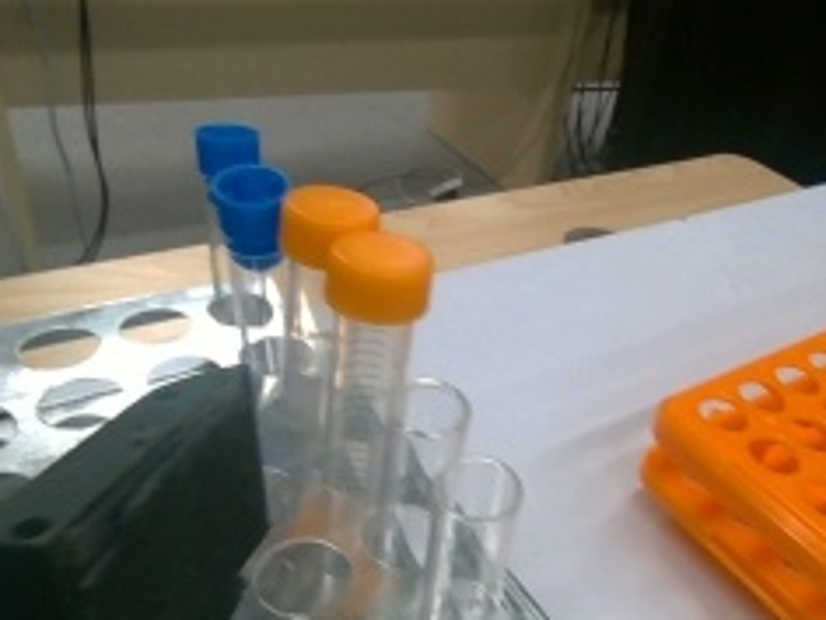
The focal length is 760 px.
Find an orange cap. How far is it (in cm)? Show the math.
Position in the image: (330, 211)
Endpoints: (281, 227), (376, 227)
Apparent size = 376 - 281 = 95 px
Actual size ≈ 2.0 cm
Distance from the camera = focal length × actual size / apparent size = 760 × 2.0 / 95 = 16.0 cm
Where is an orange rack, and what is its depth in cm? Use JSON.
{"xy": [799, 467], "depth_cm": 24.8}
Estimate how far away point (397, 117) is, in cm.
230.3
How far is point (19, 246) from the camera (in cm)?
143.6
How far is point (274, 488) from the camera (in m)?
0.17
